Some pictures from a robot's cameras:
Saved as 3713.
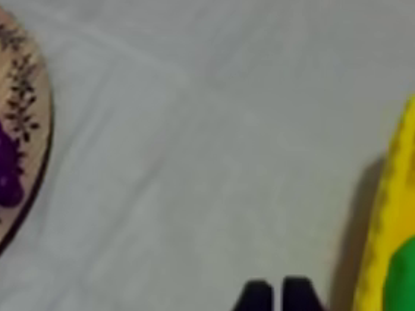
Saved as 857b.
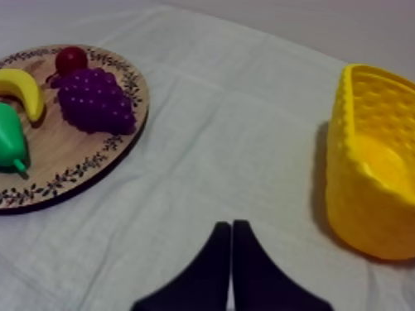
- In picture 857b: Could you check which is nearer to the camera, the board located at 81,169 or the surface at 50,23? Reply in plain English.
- The closer one is the board located at 81,169.
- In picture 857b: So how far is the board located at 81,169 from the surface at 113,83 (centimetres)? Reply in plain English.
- 9.9 cm or so.
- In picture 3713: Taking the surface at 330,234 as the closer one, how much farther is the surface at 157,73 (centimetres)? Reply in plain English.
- Roughly 5.5 cm farther from the camera.
